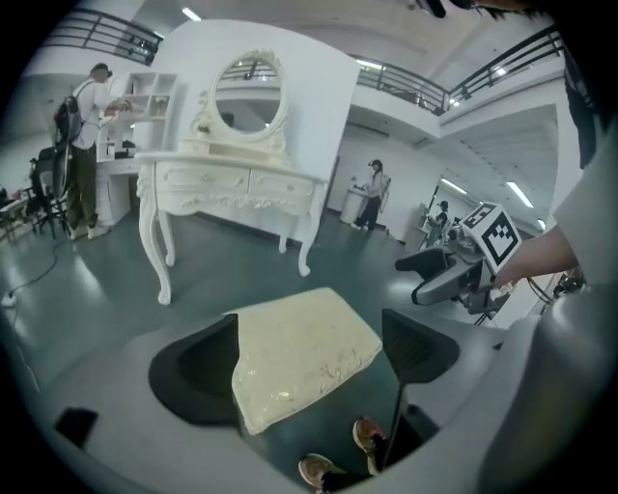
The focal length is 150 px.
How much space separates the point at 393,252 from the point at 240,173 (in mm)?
2712

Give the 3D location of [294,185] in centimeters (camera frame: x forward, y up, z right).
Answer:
(77.9, 32.7, -9.6)

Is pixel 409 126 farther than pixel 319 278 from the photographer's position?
Yes

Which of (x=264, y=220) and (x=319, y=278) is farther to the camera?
(x=264, y=220)

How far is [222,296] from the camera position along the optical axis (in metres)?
0.80

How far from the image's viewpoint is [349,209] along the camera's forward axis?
348.3cm

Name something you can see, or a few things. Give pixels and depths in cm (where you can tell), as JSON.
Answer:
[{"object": "white dressing table", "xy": [238, 183], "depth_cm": 61.6}, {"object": "stool", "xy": [299, 352]}]

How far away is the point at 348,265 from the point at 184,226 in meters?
1.96

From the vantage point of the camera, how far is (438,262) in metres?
0.23

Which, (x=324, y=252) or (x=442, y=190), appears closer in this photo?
(x=324, y=252)

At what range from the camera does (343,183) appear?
3.78 m

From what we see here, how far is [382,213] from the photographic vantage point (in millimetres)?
4003

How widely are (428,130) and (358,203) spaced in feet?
7.55

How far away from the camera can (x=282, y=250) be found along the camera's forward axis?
1.47 metres

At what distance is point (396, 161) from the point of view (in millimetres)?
3379

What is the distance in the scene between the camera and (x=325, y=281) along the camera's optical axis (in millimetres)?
1237

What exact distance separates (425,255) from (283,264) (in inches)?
45.68

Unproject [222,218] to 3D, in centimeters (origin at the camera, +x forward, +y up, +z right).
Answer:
(162.7, 31.6, -109.4)
